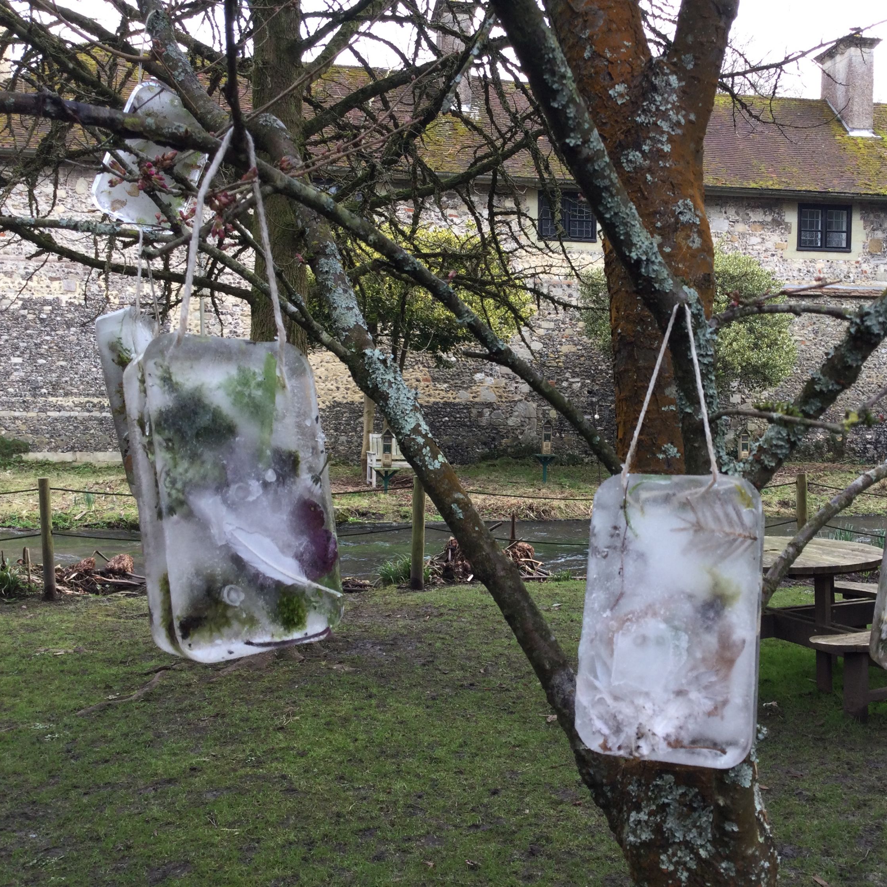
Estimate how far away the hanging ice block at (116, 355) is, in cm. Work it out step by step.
Edge pixels: (132, 307), (132, 492)
True size ≈ 37.1 cm
Size in pixels = 492 - 307 = 185 px
Focal length ≈ 910 px
Depth = focal length * true size / size in pixels = 910 * 37.1 / 185 = 182.5 cm
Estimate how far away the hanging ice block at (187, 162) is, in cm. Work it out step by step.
Edge pixels: (176, 94), (124, 222)
True size ≈ 36.2 cm
Size in pixels = sqrt((176 - 124)^2 + (222 - 94)^2) = 138 px
Depth = focal length * true size / size in pixels = 910 * 36.2 / 138 = 238.7 cm
